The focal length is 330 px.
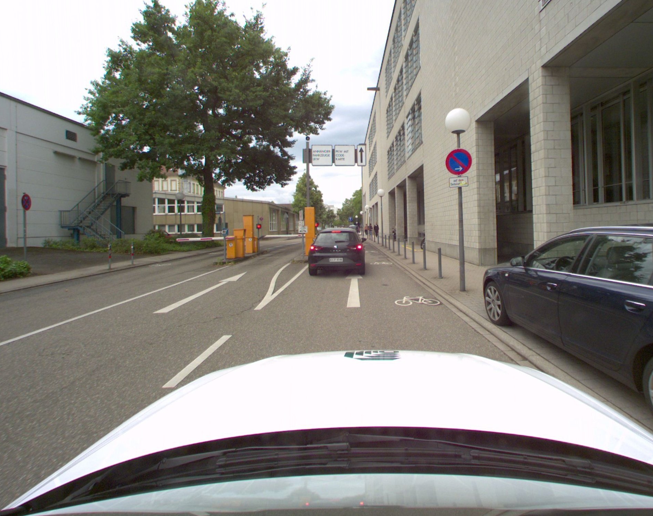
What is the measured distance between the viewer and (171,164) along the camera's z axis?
21.5 metres

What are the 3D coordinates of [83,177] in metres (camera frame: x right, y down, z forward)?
(-16.41, -5.54, 24.71)

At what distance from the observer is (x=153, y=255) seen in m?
20.1

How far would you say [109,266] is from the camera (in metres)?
15.4

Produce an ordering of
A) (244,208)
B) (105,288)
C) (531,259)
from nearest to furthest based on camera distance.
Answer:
(531,259)
(105,288)
(244,208)

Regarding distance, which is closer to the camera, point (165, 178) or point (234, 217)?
point (165, 178)

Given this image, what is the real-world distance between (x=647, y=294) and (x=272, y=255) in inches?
680

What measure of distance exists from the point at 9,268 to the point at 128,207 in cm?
1862

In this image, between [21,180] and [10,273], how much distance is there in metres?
11.5

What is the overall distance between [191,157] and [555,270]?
22.8 m

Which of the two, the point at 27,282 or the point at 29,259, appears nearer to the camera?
the point at 27,282

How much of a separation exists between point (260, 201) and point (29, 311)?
38.1 metres

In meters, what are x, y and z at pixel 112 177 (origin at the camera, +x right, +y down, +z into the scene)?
(-16.05, -6.18, 27.21)

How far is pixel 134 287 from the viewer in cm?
980

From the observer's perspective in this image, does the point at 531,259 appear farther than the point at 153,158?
No

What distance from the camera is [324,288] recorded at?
8182 mm

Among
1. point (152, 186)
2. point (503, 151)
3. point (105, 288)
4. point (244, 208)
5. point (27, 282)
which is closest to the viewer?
point (105, 288)

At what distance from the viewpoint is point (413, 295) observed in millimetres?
7160

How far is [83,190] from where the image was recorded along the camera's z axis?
24.8 metres

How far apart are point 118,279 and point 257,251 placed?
7.63 m

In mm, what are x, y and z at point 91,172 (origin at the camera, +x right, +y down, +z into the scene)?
(-16368, -6135, 25393)

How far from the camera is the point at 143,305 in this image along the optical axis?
24.1ft

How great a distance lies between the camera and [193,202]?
45201 millimetres
